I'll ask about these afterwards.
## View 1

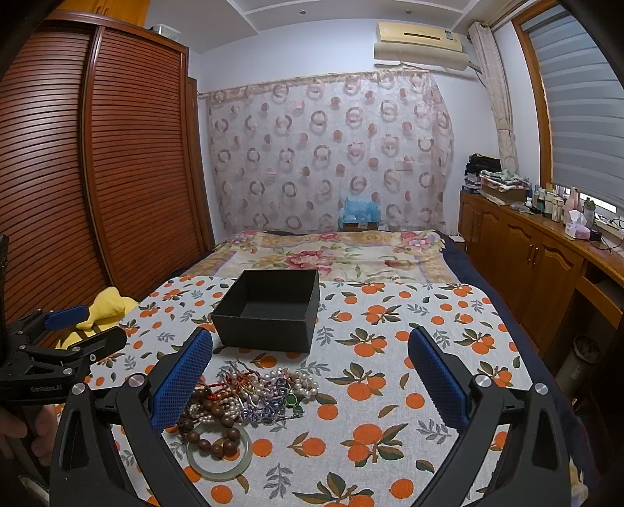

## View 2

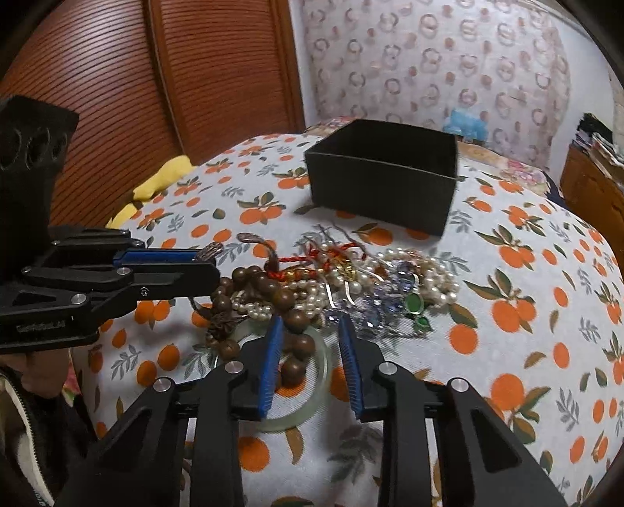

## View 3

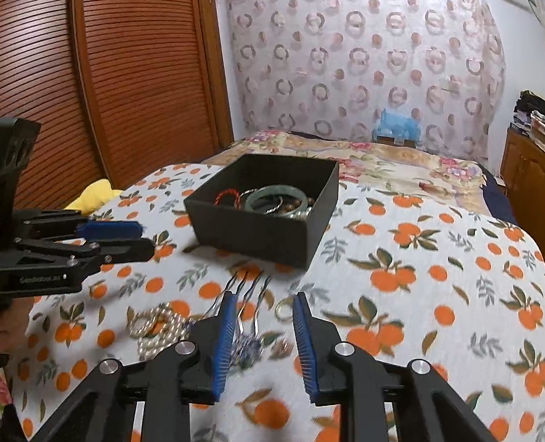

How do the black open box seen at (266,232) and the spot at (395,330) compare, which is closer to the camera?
For the black open box seen at (266,232) versus the spot at (395,330), closer to the camera is the spot at (395,330).
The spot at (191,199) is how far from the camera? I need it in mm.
The range from the camera to the spot at (191,199) is 253 mm.
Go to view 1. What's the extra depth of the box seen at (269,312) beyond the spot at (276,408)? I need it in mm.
The extra depth of the box seen at (269,312) over the spot at (276,408) is 166 mm.
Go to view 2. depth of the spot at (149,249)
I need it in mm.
The spot at (149,249) has a depth from the camera of 110 mm.
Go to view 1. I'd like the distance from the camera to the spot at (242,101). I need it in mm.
The depth at the spot at (242,101) is 1858 mm.
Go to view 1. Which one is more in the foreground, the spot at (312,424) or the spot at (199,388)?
Of the spot at (312,424) and the spot at (199,388), the shallower in depth is the spot at (312,424).
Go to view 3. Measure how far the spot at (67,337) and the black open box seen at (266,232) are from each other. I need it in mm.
The spot at (67,337) and the black open box seen at (266,232) are 232 mm apart.
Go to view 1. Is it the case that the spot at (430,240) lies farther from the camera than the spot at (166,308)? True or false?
True
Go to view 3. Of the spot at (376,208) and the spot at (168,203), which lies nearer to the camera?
Comparing the spot at (376,208) with the spot at (168,203), the nearer to the camera is the spot at (376,208).
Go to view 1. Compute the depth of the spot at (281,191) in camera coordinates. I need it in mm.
Measured from the camera, the spot at (281,191) is 2185 mm away.
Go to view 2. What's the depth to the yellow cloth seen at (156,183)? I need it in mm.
The photo places the yellow cloth seen at (156,183) at a depth of 539 mm.
